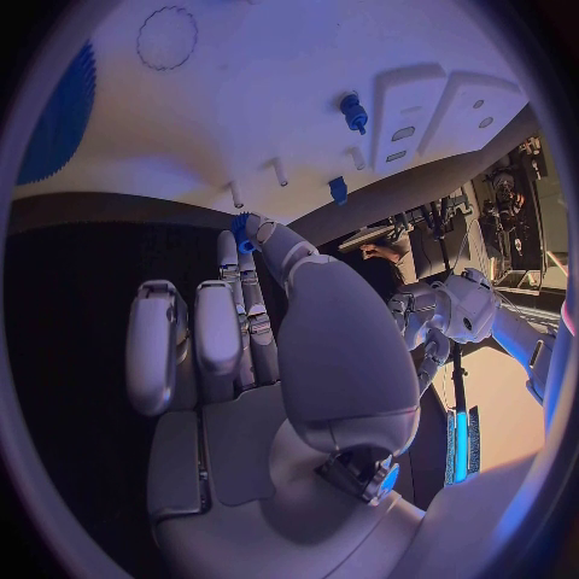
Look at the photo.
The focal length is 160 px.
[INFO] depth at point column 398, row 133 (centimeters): 9.4
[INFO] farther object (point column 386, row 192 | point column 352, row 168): point column 386, row 192
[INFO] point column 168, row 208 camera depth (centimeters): 11.0
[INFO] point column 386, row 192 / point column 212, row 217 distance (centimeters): 30.0
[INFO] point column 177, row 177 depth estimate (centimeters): 8.8
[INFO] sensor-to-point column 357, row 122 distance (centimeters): 7.5
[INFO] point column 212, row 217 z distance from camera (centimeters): 15.9
